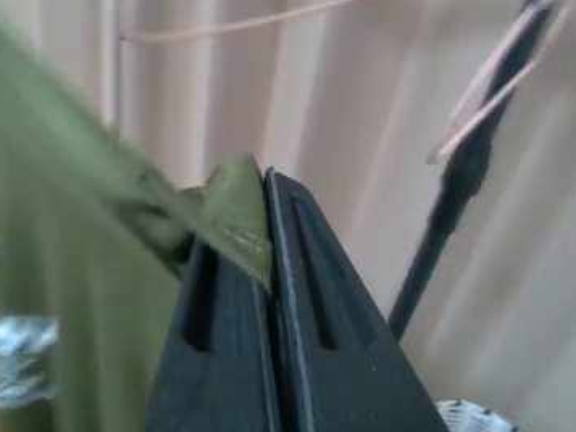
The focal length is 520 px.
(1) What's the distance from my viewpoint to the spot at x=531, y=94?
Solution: 69.0 cm
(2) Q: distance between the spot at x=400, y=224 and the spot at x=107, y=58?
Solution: 59.0 cm
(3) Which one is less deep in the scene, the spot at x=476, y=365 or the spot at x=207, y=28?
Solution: The spot at x=207, y=28
